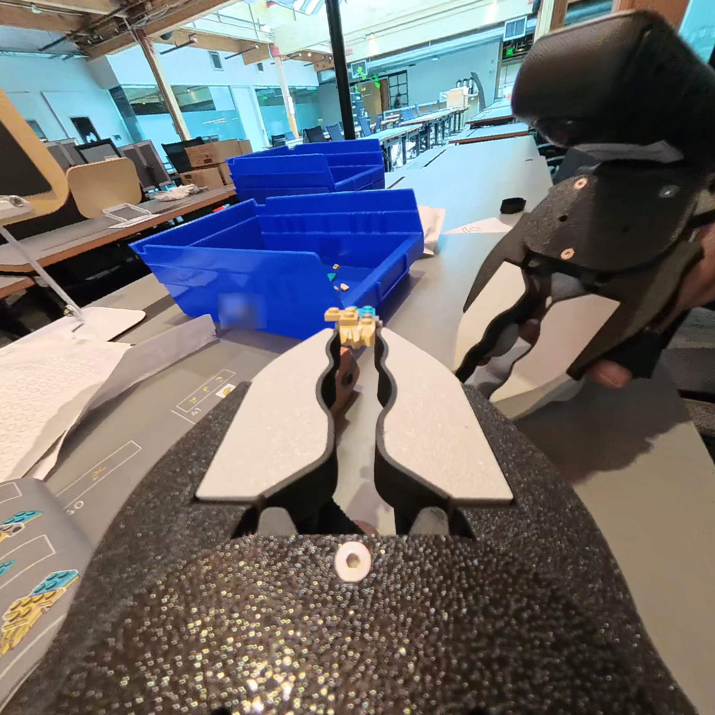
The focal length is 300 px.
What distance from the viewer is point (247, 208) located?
1.592 ft

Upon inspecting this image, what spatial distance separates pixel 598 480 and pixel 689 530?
3.7 cm

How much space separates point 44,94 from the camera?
4973 mm

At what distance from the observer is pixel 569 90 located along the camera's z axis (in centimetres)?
10.1

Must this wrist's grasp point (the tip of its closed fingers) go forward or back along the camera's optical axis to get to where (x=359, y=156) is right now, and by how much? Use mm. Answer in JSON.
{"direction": "forward", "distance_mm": 563}

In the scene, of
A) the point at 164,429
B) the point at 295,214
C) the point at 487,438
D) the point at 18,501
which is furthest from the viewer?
the point at 295,214

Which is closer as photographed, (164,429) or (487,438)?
(487,438)

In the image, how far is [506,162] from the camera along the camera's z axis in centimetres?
134.0

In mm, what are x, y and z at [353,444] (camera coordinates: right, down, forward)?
(-3, 62, 214)

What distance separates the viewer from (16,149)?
38.1cm

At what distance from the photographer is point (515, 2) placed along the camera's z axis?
4646 millimetres

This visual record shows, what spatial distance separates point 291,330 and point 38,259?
1.584 m

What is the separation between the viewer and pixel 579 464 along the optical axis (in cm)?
18.0

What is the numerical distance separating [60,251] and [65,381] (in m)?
1.510

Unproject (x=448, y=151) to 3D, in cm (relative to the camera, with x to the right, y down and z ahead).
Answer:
(61.9, -140.5, 204.1)

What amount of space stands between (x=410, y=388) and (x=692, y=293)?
17.3 cm

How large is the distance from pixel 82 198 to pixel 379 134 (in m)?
4.483

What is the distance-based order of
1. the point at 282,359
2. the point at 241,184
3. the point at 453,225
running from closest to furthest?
the point at 282,359 < the point at 241,184 < the point at 453,225

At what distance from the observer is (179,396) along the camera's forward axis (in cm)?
28.3

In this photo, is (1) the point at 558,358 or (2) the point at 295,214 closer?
(1) the point at 558,358

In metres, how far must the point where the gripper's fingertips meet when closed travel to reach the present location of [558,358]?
0.107

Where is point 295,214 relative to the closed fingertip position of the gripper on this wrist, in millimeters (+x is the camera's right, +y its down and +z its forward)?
(-95, -211, 322)

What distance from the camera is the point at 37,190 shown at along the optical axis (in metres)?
0.398

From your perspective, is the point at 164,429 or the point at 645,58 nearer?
the point at 645,58

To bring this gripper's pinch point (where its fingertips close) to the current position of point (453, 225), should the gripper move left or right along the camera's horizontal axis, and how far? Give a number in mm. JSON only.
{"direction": "right", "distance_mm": 237}

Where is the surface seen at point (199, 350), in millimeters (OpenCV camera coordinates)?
(-182, -7, 345)

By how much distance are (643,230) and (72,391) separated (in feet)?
1.389
